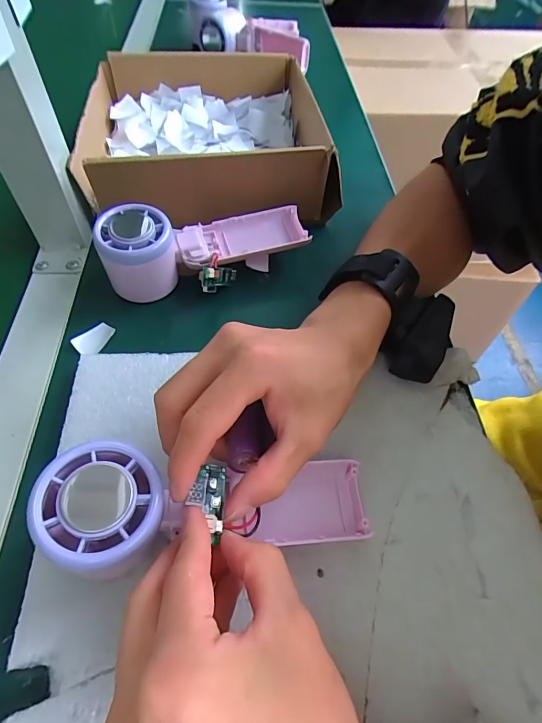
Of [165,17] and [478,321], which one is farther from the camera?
[478,321]

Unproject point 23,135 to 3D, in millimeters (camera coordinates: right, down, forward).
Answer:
(-171, -157, 282)

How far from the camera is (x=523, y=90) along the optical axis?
0.836 feet

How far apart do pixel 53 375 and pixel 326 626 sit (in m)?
0.236

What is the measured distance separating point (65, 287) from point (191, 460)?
23.0cm

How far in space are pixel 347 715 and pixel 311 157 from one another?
13.83 inches

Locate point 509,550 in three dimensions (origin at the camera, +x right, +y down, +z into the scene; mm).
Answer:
(131, 104, 223)

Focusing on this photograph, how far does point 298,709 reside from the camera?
0.420 feet

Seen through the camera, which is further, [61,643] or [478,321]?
[478,321]

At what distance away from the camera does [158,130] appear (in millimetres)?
421

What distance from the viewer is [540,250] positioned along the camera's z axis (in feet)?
0.975

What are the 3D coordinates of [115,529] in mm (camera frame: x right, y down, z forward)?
(-68, 73, 178)

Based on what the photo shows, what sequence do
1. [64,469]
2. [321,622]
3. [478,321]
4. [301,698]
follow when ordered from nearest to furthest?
[301,698]
[64,469]
[321,622]
[478,321]

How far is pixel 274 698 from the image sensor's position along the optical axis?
12.7 centimetres

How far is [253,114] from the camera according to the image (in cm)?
45.4

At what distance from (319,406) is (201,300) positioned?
0.585 ft

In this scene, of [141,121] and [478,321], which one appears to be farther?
[478,321]

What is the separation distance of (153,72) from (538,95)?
39.1 cm

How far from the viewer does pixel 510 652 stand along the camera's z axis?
20.1 centimetres

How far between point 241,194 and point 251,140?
4.86 inches

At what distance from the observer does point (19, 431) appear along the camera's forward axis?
0.266m

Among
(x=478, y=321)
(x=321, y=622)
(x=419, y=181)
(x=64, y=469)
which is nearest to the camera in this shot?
(x=64, y=469)

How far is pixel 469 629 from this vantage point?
0.679ft
